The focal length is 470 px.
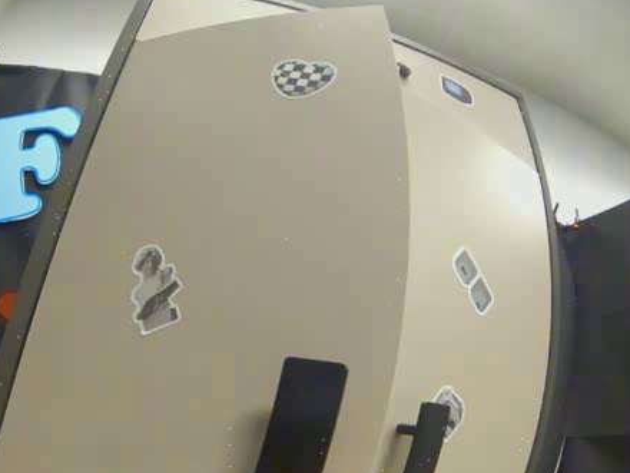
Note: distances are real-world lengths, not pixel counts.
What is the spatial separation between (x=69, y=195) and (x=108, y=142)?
0.204 feet

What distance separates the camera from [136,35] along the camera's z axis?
43.9 centimetres

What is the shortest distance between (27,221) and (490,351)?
35.07 inches

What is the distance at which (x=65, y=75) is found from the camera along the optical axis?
3.365ft

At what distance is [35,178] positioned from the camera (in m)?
0.870

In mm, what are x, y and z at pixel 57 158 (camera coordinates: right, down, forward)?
(-558, -219, 904)

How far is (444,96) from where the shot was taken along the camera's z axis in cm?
55.3

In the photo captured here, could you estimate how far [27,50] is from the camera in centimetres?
154.5

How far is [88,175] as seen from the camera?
339 millimetres

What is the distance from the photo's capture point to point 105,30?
171.2 cm

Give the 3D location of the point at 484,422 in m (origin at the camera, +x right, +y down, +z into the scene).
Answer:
(0.155, 0.155, 0.335)

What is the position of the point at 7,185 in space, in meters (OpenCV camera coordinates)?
(-0.650, -0.149, 0.830)

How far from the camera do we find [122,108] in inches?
14.55

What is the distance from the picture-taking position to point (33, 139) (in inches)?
35.66

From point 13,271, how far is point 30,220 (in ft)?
0.446
